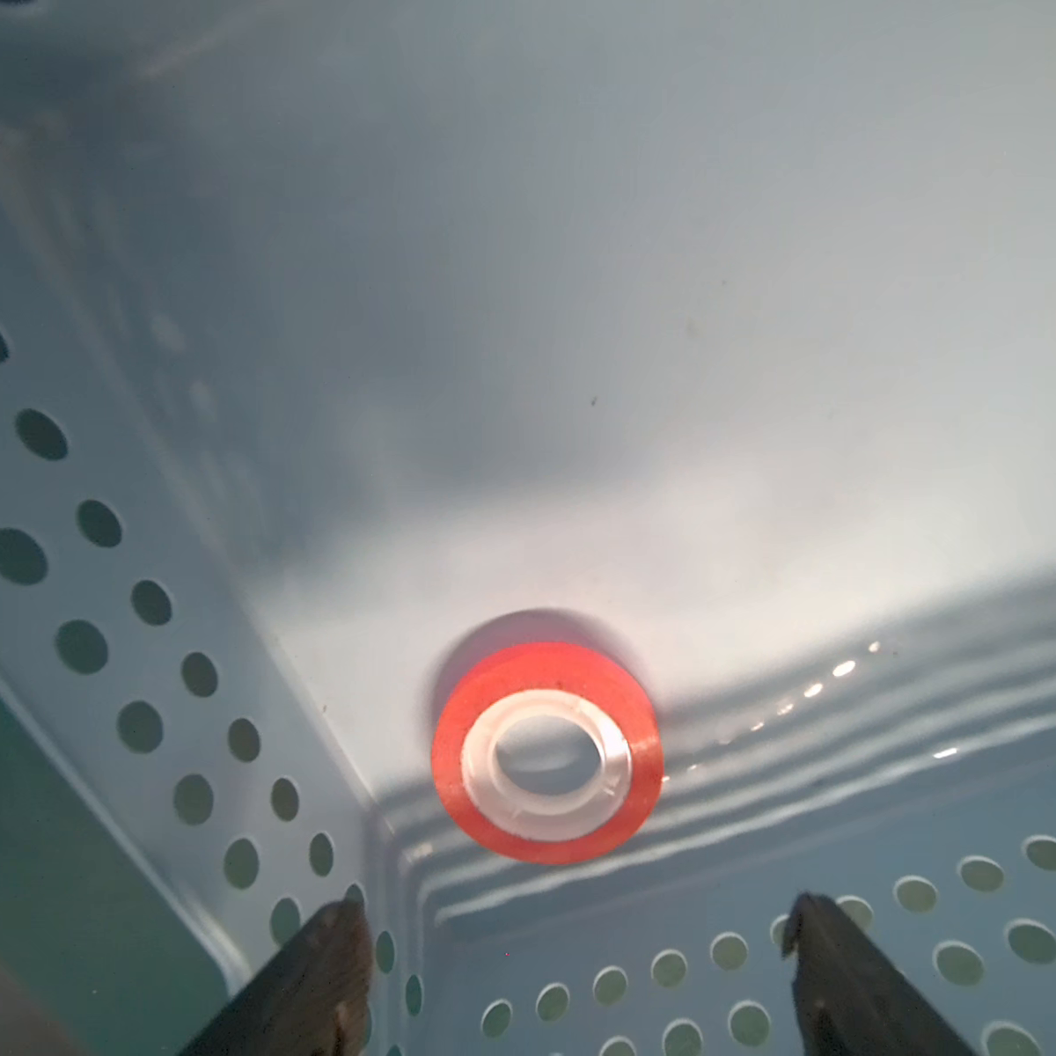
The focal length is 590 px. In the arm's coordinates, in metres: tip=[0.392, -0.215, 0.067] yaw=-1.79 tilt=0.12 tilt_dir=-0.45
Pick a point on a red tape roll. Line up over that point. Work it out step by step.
Red tape roll: at (550, 665)
Spot straight below the gripper: (580, 723)
Error right in the picture ≈ -0.007 m
Error up in the picture ≈ 0.014 m
Picture right, in the arm's axes = (cos(yaw), sin(yaw)) = (cos(-1.79), sin(-1.79)) = (-0.217, -0.976)
Picture up, in the arm's axes = (-sin(yaw), cos(yaw)) = (0.976, -0.217)
Move = error right × picture right + error up × picture up = -0.007 × (-0.217, -0.976) + 0.014 × (0.976, -0.217) = (0.015, 0.004) m
Goal = tip + move = (0.392, -0.215) + (0.015, 0.004) = (0.407, -0.211) m
Length of the move = √(0.015² + 0.004²) = 0.016 m
Already lined up (within 0.02 m)? 0.016 < 0.02, so yes
